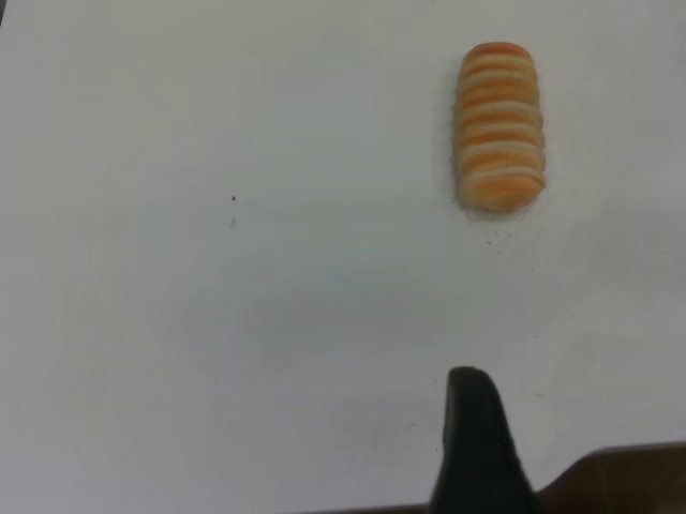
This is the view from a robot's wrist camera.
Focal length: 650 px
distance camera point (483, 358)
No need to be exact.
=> 0.42 m.
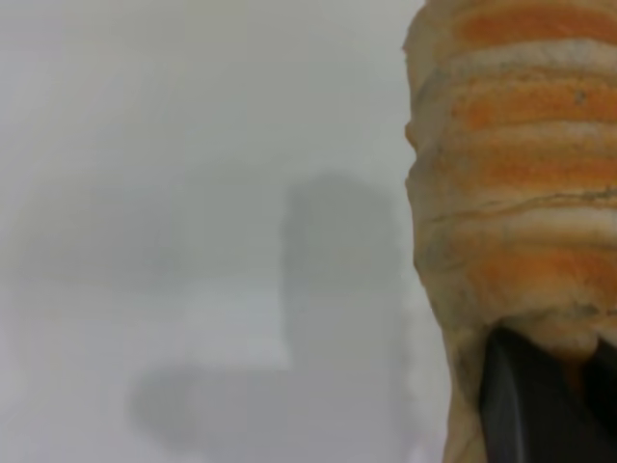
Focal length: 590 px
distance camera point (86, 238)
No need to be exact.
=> 0.26 m.
